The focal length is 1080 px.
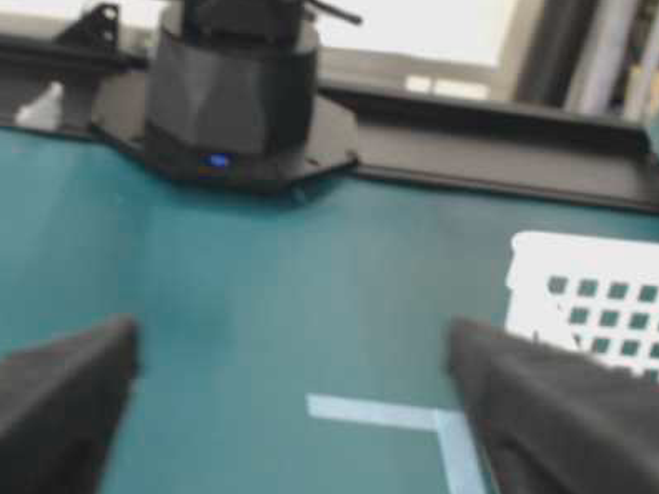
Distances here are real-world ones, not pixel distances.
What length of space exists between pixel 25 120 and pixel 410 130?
328mm

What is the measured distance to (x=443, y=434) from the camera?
0.566m

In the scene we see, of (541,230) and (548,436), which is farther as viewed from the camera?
(541,230)

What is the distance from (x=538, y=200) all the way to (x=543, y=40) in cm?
210.6

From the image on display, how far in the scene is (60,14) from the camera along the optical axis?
1183 millimetres

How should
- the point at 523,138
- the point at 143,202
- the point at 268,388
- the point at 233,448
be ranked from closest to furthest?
the point at 233,448 < the point at 268,388 < the point at 143,202 < the point at 523,138

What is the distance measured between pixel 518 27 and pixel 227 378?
2.446 m

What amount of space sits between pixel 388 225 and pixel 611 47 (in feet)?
7.686

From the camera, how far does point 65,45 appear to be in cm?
92.4

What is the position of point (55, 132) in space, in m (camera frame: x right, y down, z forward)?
(-0.201, -0.085, 0.793)

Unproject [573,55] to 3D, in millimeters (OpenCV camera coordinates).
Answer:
(636, -499, 2896)

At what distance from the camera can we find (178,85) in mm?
765

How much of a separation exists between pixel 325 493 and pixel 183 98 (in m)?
0.353

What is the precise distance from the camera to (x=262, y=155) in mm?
784

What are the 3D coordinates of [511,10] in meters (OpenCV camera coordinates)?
(0.462, -0.601, 2.817)

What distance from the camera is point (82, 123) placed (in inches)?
32.17

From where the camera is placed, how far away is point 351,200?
0.794 m

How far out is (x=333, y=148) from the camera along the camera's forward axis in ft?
2.706

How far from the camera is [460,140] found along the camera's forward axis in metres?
0.938

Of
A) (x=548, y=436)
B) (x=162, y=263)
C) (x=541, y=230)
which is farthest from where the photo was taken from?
(x=541, y=230)

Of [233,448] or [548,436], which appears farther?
[233,448]

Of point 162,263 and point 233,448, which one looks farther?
point 162,263

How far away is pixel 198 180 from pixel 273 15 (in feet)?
0.414
